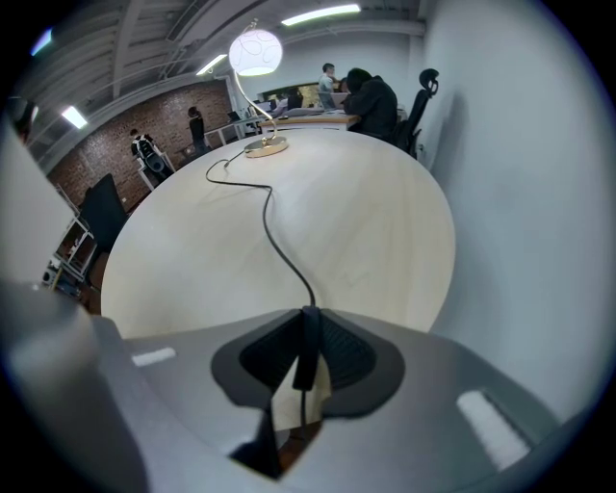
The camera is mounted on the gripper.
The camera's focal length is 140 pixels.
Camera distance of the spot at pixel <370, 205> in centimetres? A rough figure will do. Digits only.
21
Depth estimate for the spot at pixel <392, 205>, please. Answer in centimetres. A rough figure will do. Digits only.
21
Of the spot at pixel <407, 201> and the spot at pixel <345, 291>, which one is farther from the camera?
spot at pixel <407, 201>
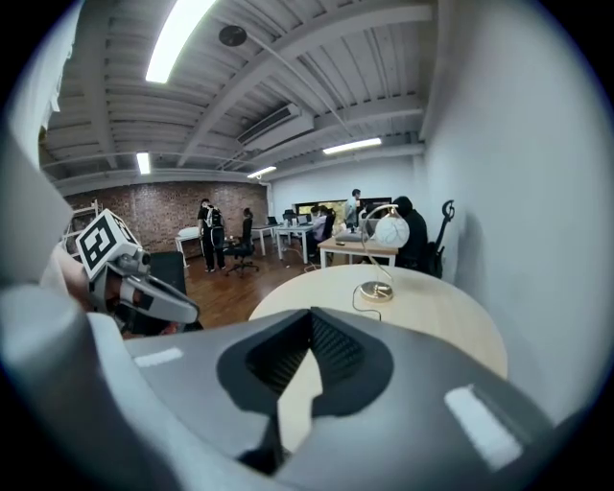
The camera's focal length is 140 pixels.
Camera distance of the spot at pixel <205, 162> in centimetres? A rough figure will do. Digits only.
343
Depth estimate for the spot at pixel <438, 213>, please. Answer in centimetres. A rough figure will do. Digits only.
180
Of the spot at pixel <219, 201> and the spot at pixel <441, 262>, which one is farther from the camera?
spot at pixel <219, 201>
